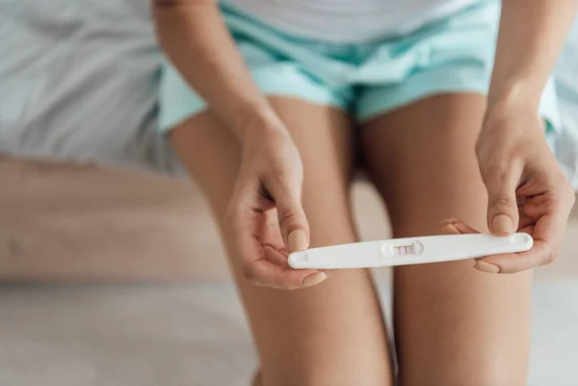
[request] Please estimate the real-world length of the white plastic test stick, taking its longest visible dimension.
[reply] around 14 centimetres
